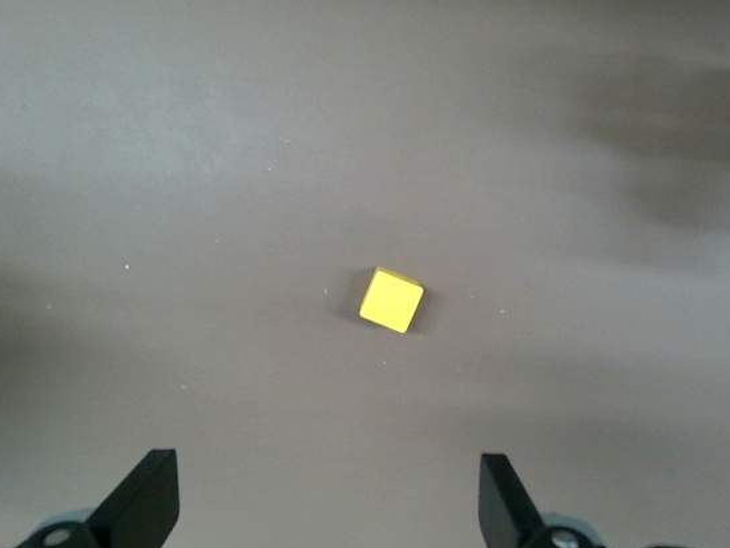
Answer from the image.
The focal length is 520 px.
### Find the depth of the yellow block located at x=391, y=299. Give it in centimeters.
roughly 51.0 cm

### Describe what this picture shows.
A small yellow block sits on a plain grey surface, with two black gripper fingers visible at the bottom edge.

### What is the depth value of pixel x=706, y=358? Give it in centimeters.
roughly 54.8 cm

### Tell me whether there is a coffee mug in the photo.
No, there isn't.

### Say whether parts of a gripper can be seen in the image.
Yes, parts of a gripper are visible in the image.

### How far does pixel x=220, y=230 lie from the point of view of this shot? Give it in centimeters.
roughly 55.6 cm

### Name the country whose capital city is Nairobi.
Nairobi is the capital city of Kenya.

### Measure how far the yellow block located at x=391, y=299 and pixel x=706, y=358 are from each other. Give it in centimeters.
roughly 35.1 cm

